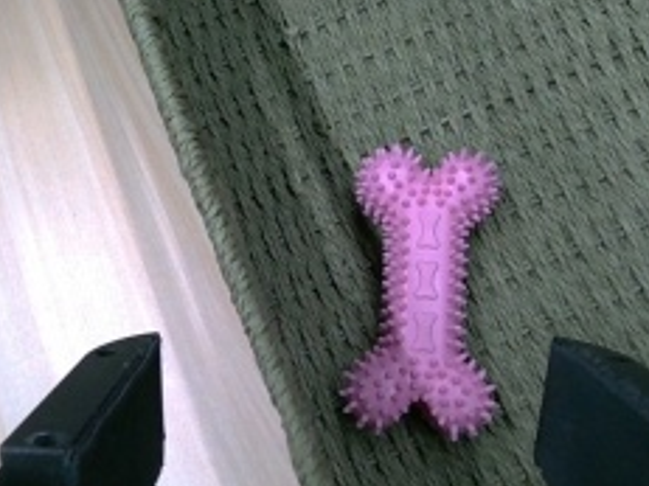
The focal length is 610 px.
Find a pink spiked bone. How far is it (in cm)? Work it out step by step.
Pixel: (425, 206)
Edges: (419, 401), (435, 171)
Span in pixels = √((435 - 419)² + (401 - 171)²) = 231 px
Real span ≈ 9.2 cm
Depth = focal length · real span / span in pixels = 610 · 9.2 / 231 = 24.3 cm
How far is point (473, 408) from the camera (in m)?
0.23
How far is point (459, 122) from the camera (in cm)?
27.9
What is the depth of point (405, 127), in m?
0.28
